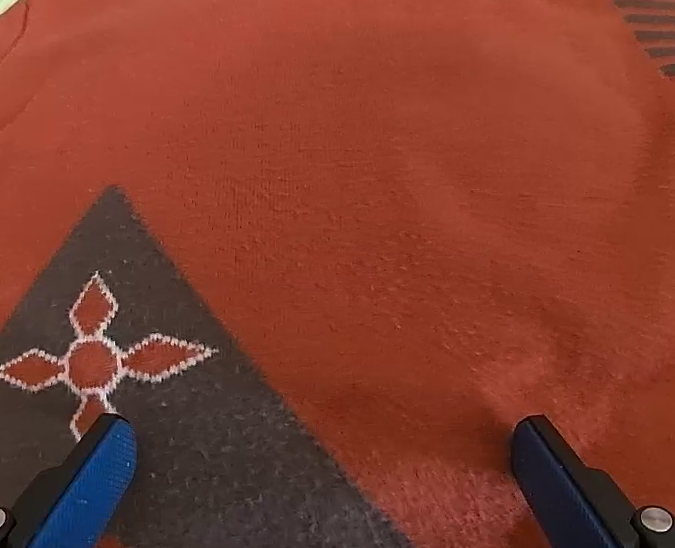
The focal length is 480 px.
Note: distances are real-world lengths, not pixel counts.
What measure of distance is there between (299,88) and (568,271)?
0.116m

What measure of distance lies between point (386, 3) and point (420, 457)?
0.187 metres

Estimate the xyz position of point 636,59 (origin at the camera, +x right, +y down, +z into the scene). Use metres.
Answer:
(0.149, -0.107, 0.185)

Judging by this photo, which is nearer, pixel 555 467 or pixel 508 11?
pixel 555 467

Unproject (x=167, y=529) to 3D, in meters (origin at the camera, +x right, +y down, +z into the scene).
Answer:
(-0.044, 0.067, 0.107)

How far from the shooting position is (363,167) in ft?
0.515

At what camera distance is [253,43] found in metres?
0.180

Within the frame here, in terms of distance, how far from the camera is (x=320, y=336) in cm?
13.2

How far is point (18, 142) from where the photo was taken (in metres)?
0.161

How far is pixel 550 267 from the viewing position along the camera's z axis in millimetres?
142

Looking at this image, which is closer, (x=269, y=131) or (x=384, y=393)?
(x=384, y=393)

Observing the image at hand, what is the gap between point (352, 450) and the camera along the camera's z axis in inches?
4.61

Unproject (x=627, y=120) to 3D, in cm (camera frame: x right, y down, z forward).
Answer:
(12.3, -6.6, 16.9)

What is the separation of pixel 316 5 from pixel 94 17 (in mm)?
117

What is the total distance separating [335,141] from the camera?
0.161 metres

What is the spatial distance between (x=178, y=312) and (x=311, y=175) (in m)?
0.062

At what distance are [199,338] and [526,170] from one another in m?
0.123

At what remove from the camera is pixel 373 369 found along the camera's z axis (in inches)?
5.02

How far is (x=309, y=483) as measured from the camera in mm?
113

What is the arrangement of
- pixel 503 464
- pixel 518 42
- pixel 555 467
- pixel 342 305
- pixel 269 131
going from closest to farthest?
pixel 555 467 → pixel 503 464 → pixel 342 305 → pixel 269 131 → pixel 518 42

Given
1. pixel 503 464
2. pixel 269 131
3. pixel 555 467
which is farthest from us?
pixel 269 131

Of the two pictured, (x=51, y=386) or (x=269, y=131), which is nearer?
(x=51, y=386)

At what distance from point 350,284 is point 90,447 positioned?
0.084 meters
